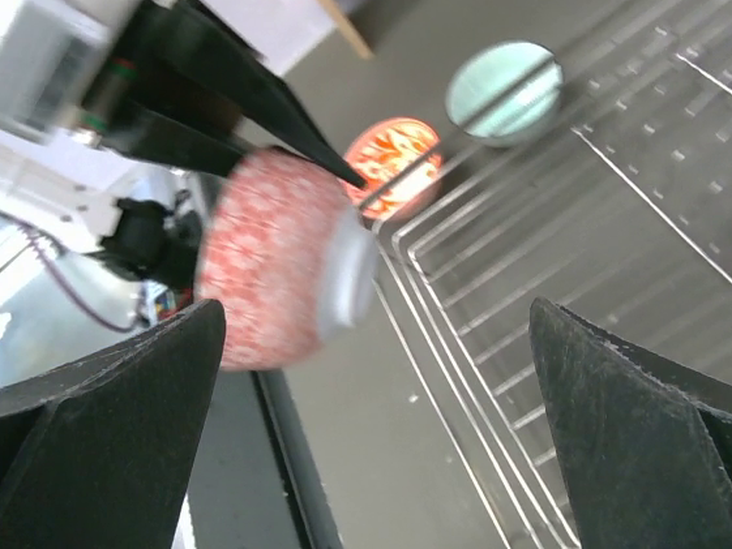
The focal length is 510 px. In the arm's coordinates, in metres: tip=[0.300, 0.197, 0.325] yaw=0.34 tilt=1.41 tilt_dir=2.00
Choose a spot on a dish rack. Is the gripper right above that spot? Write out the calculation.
Dish rack: pixel (613, 217)
Where the gripper would land: (563, 443)
Offset right in the image ≈ 0.074 m
Offset up in the image ≈ 0.181 m
Image right, in the arm's axes = (cos(yaw), sin(yaw)) = (cos(0.34), sin(0.34)) = (0.943, 0.333)
Image up, in the arm's axes = (-sin(yaw), cos(yaw)) = (-0.333, 0.943)
Move = offset right × image right + offset up × image up = 0.074 × (0.943, 0.333) + 0.181 × (-0.333, 0.943) = (0.010, 0.195) m
Goal = tip + move = (0.300, 0.197) + (0.010, 0.195) = (0.310, 0.392) m
Distance to move = √(0.010² + 0.195²) = 0.195 m
Lined up (within 0.02 m)? 0.195 ≥ 0.02, so no
